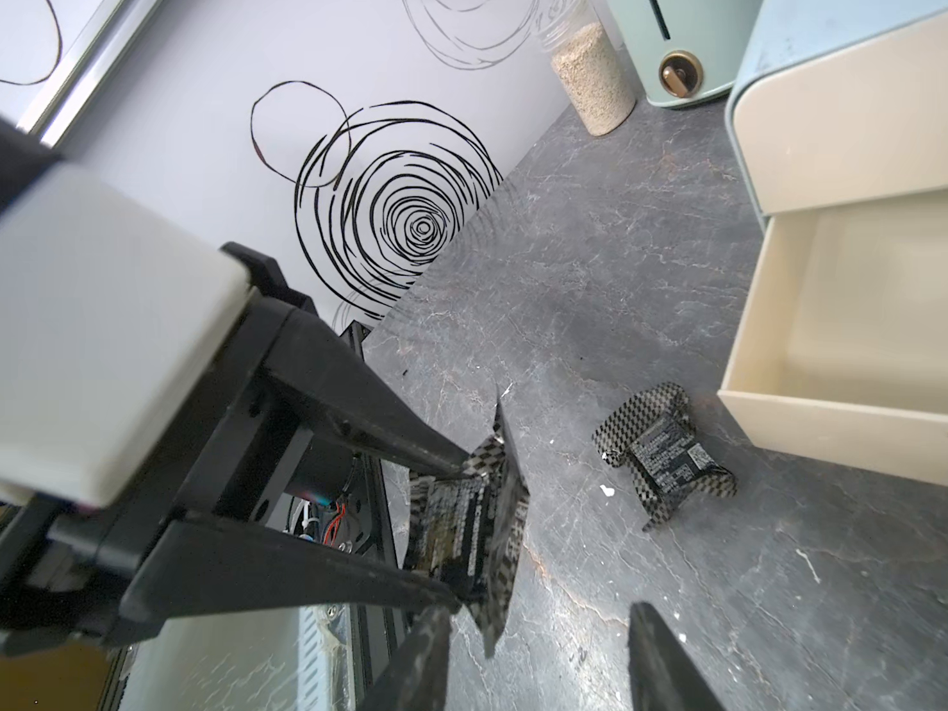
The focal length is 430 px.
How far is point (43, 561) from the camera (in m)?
0.09
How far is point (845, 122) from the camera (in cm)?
13.1
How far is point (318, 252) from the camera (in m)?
0.65
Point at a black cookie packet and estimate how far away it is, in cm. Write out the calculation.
Position in the image: (647, 434)
Edges: (629, 399), (685, 497)
Apparent size = √((685 - 629)² + (497 - 399)²) = 113 px
Physical size ≈ 6.9 cm
Depth = focal length × physical size / apparent size = 430 × 6.9 / 113 = 26.3 cm
